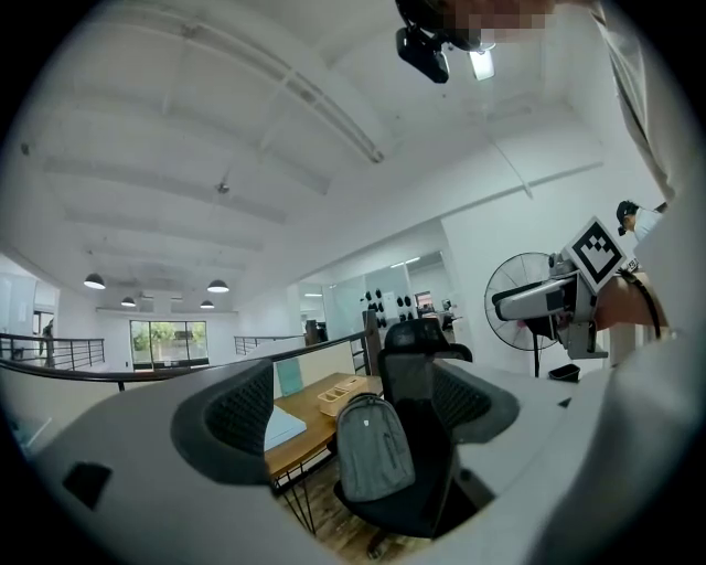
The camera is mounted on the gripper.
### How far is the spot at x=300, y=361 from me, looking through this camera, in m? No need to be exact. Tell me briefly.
It's about 1.2 meters away.

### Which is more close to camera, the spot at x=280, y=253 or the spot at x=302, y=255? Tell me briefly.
The spot at x=302, y=255 is nearer the lens.

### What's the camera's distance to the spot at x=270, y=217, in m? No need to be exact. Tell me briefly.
Approximately 3.4 meters.

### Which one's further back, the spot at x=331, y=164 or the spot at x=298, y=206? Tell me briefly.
It's the spot at x=298, y=206.

